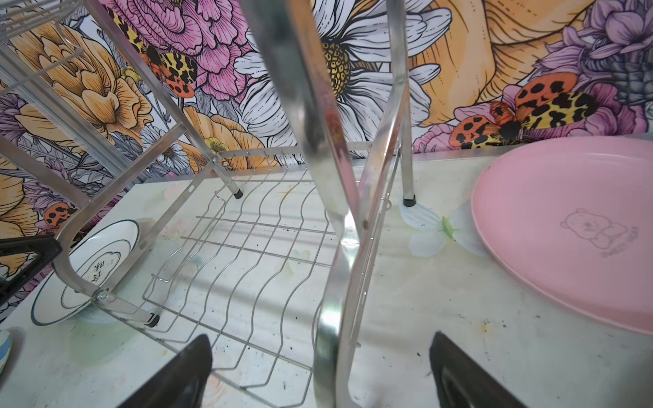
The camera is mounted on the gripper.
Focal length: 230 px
**Question:** 40 centimetres forward along the gripper axis — would that still leave it short of the rack located at <175, 323>?
**Answer:** No

**Question:** Must the jaws be moved left so they line up with the rack located at <175, 323>?
**Answer:** Yes

**Question:** How far must the jaws travel forward to reach the level of the pink plate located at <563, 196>? Write numbers in words.
**Answer:** Sixteen centimetres

**Question:** how far sideways is the pink plate from the tool tip
Write numbers in words.
**Answer:** Right by twenty-six centimetres

